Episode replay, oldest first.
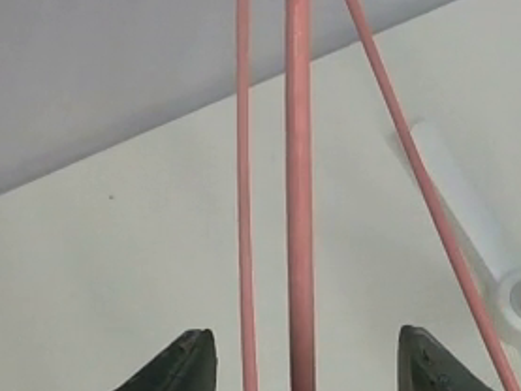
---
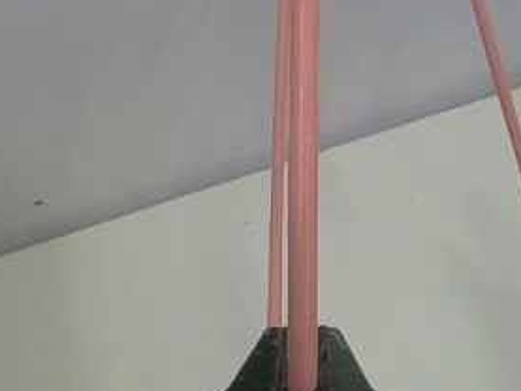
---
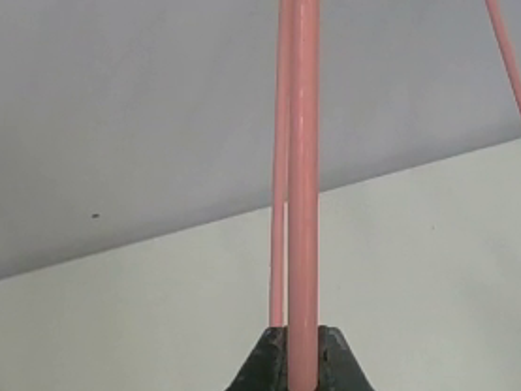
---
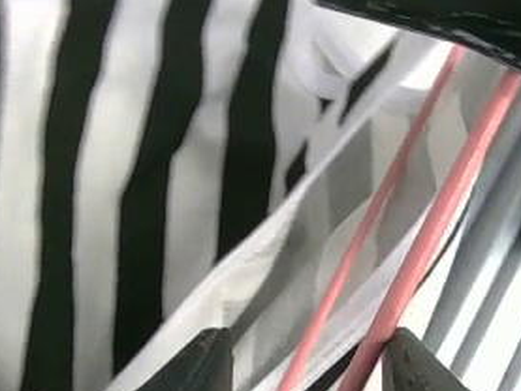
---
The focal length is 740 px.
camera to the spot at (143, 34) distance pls 25.5cm.
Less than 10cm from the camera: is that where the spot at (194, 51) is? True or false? False.
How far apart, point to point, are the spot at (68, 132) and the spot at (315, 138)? 11.7cm.
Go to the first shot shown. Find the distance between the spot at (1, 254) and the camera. 59.0cm.
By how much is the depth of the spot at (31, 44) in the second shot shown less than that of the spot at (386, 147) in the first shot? 17.5cm.
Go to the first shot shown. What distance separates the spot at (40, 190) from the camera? 62.0cm.
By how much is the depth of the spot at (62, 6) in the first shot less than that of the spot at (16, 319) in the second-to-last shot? 15.2cm.
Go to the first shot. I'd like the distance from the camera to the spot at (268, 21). 62.8cm.
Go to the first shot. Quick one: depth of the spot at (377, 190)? 63.0cm.
